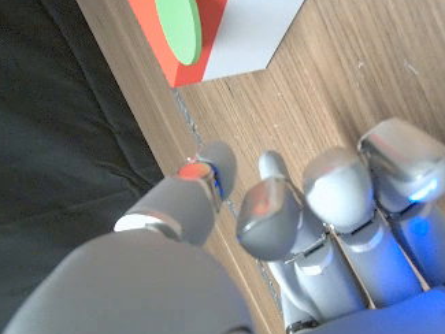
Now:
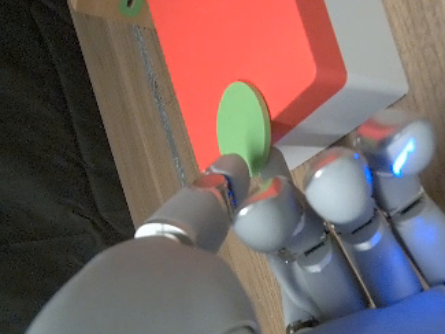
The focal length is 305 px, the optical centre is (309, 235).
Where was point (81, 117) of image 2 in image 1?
[98, 82]
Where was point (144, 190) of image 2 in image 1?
[165, 141]
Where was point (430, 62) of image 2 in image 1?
out of view
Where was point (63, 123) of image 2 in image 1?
[84, 92]
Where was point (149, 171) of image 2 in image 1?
[161, 118]
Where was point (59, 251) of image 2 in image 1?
[106, 208]
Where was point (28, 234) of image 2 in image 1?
[77, 197]
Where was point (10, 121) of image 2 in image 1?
[40, 98]
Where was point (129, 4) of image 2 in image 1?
out of view
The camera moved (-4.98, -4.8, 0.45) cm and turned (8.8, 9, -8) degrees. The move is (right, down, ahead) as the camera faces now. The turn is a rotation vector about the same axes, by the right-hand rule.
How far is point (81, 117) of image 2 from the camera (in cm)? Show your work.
In image 1: (98, 82)
Lens distortion: small, but non-square pixels can throw off triangulation
Depth by eye ≈ 58.9 cm
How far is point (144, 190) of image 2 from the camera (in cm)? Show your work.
In image 1: (165, 141)
Lens distortion: small, but non-square pixels can throw off triangulation
Depth by eye ≈ 51.5 cm
